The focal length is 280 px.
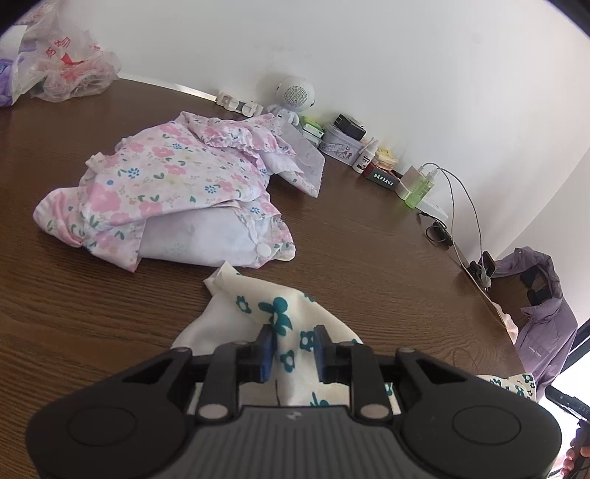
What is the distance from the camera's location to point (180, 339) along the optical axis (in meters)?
0.16

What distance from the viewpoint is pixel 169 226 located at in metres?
0.18

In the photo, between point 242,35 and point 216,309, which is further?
point 242,35

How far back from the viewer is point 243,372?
92 millimetres

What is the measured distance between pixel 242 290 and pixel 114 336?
3.59 inches

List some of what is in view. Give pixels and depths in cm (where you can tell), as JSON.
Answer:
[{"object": "crumpled pink floral garment", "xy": [166, 192], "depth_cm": 17.6}, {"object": "tin", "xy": [339, 147], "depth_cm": 58.8}, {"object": "plastic bag", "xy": [63, 70]}, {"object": "brown table", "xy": [111, 295], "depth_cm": 15.6}, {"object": "white round speaker", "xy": [295, 96], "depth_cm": 48.8}]

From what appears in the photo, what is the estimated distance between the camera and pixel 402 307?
32.5 cm

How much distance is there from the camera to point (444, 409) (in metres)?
0.05

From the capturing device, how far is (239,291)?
0.585ft

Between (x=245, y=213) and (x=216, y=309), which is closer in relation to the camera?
(x=216, y=309)

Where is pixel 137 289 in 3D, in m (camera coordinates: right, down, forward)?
(-0.110, 0.016, 0.170)

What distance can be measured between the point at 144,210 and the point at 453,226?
42.98 inches

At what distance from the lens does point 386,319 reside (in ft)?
0.96

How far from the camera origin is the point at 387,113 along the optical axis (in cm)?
60.6

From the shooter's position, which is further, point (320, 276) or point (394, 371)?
point (320, 276)

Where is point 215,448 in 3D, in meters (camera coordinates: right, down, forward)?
(-0.017, 0.038, 0.047)

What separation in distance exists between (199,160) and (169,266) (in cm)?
9.4

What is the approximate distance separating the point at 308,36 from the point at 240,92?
203 millimetres
